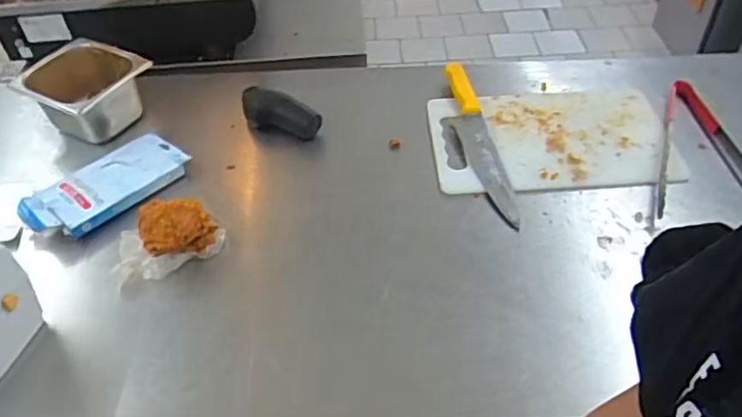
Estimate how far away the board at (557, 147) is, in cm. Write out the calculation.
Edge pixels: (433, 148), (661, 135)
Physical span ≈ 36.5 cm
Apparent span = sqrt((661 - 433)^2 + (148 - 135)^2) = 228 px
Focal length ≈ 620 px
Depth = focal length * physical span / apparent span = 620 * 36.5 / 228 = 99.3 cm
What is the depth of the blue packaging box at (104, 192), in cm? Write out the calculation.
Edge pixels: (30, 229), (181, 149)
Physical span ≈ 25.3 cm
Apparent span = sqrt((181 - 30)^2 + (229 - 149)^2) = 171 px
Depth = focal length * physical span / apparent span = 620 * 25.3 / 171 = 91.7 cm
